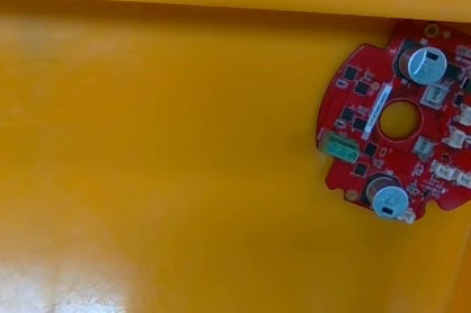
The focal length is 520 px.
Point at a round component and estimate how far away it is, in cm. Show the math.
Location: (420, 64)
Opposite edges: (423, 46), (423, 84)
Span in the image = 84 - 46 = 38 px
Physical span ≈ 1.6 cm
Distance = focal length * physical span / span in the image = 520 * 1.6 / 38 = 21.9 cm
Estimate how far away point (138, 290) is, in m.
0.276
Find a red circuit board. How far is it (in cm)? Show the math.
Location: (356, 88)
Opposite edges: (395, 178), (456, 30)
Span in the image = sqrt((456 - 395)^2 + (178 - 30)^2) = 160 px
Physical span ≈ 7.1 cm
Distance = focal length * physical span / span in the image = 520 * 7.1 / 160 = 23.1 cm
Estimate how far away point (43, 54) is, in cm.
22.9
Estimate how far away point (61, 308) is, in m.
0.278
